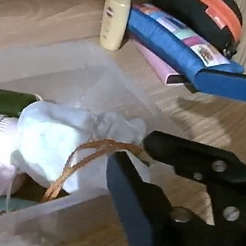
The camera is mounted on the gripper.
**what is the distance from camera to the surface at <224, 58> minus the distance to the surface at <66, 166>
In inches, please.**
The gap is 9.1 inches.

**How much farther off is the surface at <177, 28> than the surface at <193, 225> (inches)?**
My estimate is 12.4 inches.

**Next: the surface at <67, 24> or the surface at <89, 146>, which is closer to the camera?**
The surface at <89, 146> is nearer.

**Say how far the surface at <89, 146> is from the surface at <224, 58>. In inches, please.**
Around 12.0 inches.

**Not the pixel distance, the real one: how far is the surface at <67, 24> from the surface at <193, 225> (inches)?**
Around 15.5 inches, point to point.

